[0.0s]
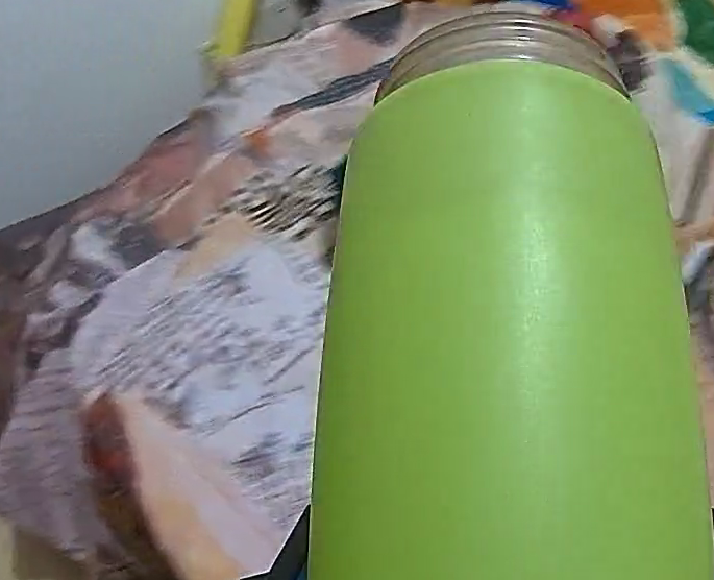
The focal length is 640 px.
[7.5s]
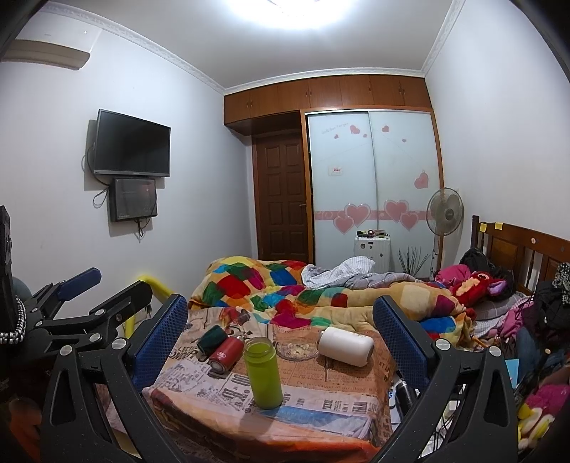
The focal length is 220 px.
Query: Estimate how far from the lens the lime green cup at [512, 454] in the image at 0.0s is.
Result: Maybe 2.9 inches.
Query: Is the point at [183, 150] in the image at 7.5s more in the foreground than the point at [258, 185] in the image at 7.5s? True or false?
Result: true
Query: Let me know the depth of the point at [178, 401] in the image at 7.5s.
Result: About 14.8 inches from the camera.
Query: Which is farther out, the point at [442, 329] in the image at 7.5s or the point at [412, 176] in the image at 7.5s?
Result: The point at [412, 176] in the image at 7.5s is further away.
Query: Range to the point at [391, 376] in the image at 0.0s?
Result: Roughly 3.3 inches.
